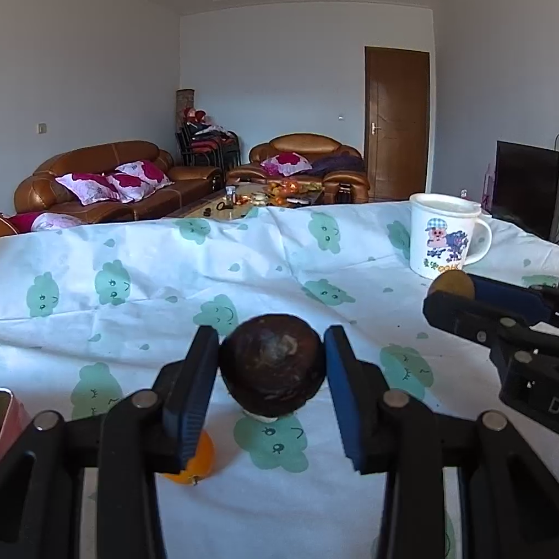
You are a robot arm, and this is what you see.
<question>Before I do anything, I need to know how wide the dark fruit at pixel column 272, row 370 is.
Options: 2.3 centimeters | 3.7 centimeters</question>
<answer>3.7 centimeters</answer>
